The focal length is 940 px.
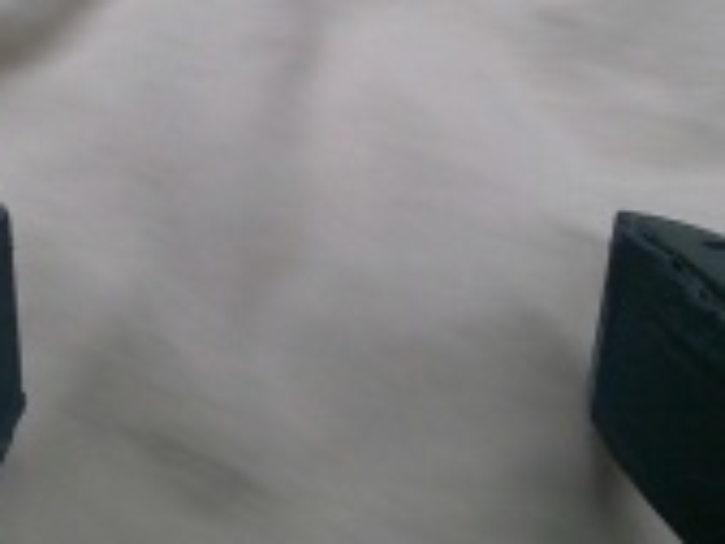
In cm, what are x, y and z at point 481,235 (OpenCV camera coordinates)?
(1.4, -0.5, 12.0)

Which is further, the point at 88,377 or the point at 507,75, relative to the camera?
the point at 507,75

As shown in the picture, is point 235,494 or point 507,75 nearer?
point 235,494

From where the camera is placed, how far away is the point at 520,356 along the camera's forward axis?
0.109 meters

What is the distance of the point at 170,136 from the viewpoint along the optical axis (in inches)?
4.95

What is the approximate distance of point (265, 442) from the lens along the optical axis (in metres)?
0.101

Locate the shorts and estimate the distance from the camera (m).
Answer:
[312, 157], 0.132 m

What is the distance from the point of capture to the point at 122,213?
116 millimetres

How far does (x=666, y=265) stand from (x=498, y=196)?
34 millimetres

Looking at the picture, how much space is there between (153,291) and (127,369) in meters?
0.011

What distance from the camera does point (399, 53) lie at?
0.494ft

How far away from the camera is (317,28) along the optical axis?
15.1 cm

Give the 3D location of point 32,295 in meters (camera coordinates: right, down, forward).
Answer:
(-0.039, 0.003, 0.107)

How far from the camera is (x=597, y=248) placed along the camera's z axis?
0.384 feet

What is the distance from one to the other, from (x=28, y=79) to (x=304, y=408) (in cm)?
6.7

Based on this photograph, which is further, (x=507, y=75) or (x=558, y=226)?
(x=507, y=75)

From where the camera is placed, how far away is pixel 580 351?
110 mm

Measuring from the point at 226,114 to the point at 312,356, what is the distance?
0.036 m
